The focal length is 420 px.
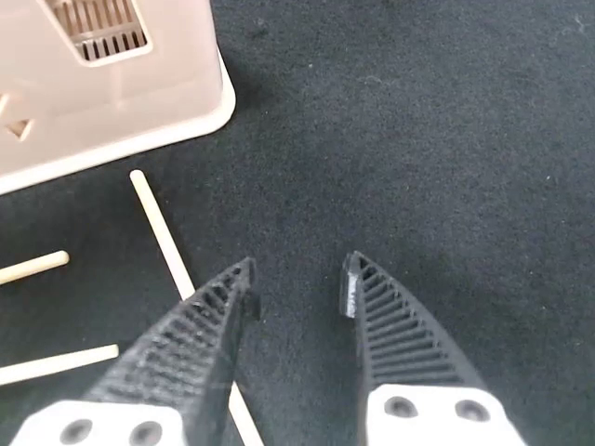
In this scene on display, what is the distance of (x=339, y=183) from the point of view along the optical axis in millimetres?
189

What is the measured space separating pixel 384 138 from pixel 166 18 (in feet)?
0.346

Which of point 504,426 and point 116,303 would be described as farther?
point 116,303

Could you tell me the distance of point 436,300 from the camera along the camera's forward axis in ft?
0.568

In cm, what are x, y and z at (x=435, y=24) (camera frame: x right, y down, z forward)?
(6.7, -10.3, 21.8)

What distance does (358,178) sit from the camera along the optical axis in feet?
0.623

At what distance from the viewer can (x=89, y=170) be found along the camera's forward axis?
18.6 cm

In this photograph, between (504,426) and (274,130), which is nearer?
(504,426)

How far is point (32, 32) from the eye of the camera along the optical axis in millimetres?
121

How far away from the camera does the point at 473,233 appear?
18.3cm

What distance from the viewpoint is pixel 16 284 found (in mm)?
169

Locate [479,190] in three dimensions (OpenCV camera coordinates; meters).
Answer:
(0.078, -0.015, 0.190)

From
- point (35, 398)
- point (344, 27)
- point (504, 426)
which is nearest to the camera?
point (504, 426)

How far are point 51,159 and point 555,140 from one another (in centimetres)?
22.7

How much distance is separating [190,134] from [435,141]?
0.114 m

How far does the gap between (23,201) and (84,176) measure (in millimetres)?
27

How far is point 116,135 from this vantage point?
7.04 inches

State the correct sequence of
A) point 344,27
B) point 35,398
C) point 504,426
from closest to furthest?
point 504,426 → point 35,398 → point 344,27

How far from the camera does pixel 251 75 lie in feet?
0.674

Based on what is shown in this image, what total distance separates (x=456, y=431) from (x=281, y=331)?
99mm

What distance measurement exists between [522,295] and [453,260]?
0.101 ft

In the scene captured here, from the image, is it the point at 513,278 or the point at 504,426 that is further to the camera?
the point at 513,278

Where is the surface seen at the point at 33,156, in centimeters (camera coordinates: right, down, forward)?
(-11.2, -2.7, 17.2)
